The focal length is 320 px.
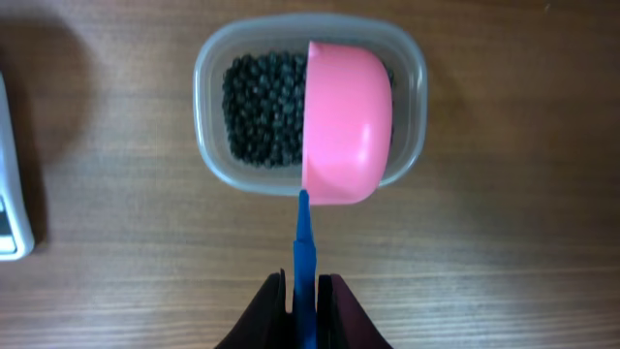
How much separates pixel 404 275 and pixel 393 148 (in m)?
0.147

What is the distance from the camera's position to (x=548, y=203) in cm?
31.7

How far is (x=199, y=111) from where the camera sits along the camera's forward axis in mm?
212

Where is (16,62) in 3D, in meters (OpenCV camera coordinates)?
(-0.248, -0.095, 0.267)

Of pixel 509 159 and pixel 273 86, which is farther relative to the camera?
pixel 509 159

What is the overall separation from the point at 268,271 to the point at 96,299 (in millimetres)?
170

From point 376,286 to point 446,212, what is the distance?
0.335ft

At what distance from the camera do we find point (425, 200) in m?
0.309

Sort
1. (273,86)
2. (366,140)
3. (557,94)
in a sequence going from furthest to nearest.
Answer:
(557,94), (273,86), (366,140)

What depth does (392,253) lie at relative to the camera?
31.5cm

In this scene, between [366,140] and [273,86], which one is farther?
[273,86]

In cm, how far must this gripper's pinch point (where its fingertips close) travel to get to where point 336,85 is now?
9.7

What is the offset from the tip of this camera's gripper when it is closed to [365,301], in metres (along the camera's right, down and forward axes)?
(0.061, 0.097, 0.227)

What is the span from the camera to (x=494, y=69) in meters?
0.294

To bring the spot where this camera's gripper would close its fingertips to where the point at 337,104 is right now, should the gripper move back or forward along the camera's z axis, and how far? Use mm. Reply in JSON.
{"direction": "forward", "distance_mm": 55}

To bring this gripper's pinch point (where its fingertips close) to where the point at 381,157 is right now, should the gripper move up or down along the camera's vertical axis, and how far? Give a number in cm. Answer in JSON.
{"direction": "up", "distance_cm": 4.3}

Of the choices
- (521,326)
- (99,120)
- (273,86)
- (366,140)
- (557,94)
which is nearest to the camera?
(366,140)

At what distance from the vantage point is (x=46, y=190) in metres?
0.284

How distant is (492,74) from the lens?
29.4 cm

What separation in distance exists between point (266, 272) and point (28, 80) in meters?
0.272

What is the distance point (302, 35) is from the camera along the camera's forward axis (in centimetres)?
21.7

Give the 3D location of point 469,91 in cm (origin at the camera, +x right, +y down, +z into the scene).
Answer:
(15.4, -7.8, 29.5)

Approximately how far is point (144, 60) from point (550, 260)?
17.53 inches

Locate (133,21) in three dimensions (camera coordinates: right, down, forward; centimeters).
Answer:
(-15.0, -13.1, 26.8)

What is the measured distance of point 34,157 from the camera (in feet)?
0.916

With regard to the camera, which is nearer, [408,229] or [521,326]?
[408,229]

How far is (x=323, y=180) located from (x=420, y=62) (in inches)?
4.82
